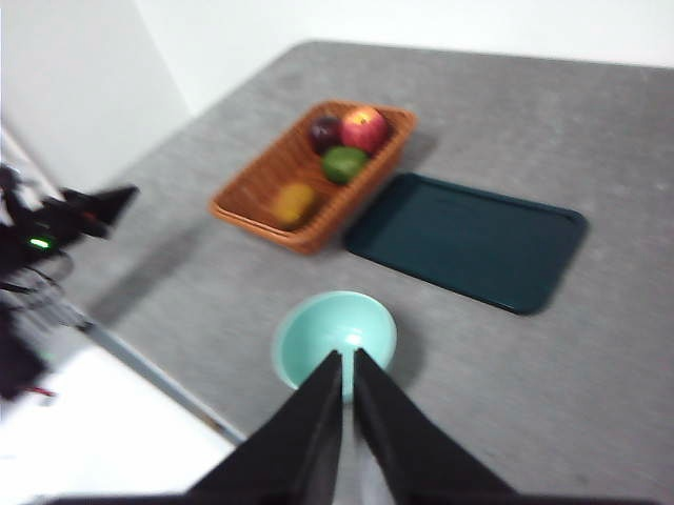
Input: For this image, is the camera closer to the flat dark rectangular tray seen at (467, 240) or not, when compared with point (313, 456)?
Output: No.
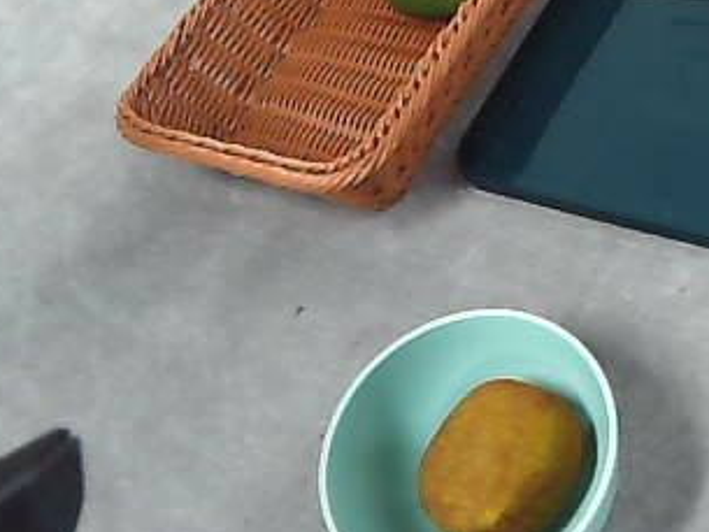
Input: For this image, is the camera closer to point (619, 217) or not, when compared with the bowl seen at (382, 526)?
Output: No.
